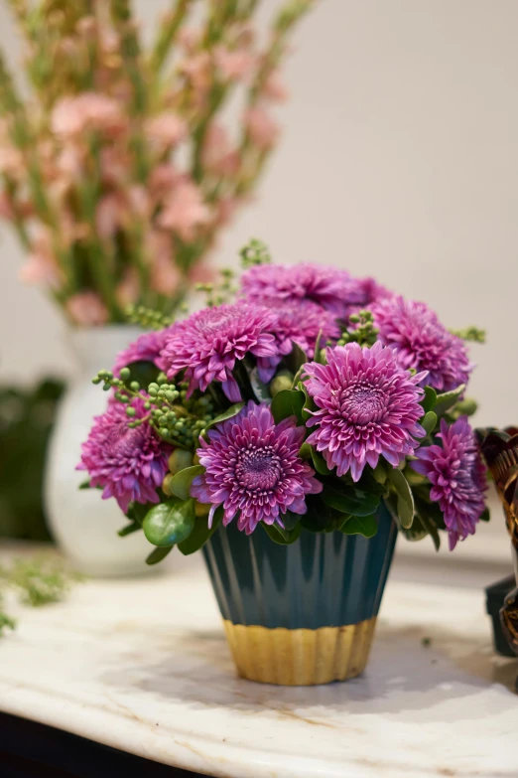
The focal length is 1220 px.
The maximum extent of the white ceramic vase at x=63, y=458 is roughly 21.7 centimeters.
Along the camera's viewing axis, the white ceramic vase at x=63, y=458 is 107.3 centimeters out.
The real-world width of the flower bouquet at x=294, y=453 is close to 24.3 centimeters.
